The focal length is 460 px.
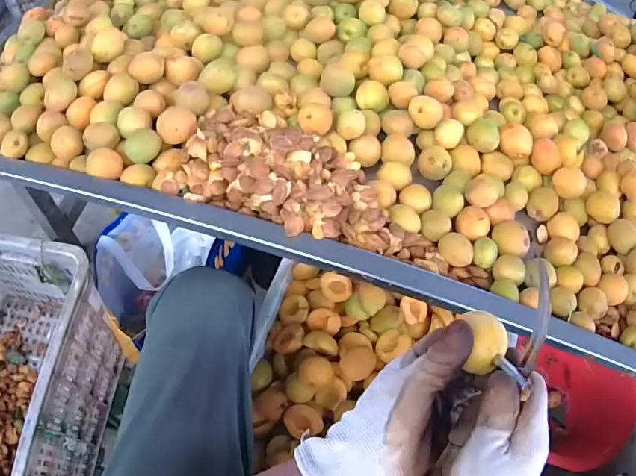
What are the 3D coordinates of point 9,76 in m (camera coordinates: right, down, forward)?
(-0.431, -0.257, 0.523)

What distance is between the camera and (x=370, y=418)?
262 mm

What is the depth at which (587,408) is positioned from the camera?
811 millimetres

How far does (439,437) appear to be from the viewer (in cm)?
29.5

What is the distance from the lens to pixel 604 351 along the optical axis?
42.3 centimetres

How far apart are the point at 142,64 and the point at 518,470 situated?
1.951ft

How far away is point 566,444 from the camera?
30.13 inches

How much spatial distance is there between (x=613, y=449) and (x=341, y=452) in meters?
0.81

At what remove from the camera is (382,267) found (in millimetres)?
450

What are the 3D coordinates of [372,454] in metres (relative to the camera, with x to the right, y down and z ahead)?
(0.034, 0.128, 0.251)

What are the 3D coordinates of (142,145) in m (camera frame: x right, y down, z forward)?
(-0.199, -0.114, 0.499)

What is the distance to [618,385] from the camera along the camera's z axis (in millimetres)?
813

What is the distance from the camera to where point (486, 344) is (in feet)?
0.91

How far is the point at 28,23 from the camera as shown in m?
0.59
